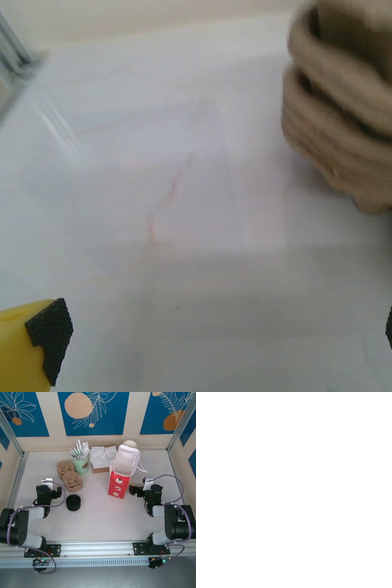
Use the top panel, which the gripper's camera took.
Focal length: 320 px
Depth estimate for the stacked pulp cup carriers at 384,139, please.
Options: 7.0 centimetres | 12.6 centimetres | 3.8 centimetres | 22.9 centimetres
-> 12.6 centimetres
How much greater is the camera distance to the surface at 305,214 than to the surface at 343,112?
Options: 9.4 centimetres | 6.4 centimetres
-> 6.4 centimetres
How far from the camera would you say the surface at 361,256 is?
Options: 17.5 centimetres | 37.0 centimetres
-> 17.5 centimetres
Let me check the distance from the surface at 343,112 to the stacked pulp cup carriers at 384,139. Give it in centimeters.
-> 2.1 centimetres.
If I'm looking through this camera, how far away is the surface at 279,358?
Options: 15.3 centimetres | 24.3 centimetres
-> 15.3 centimetres
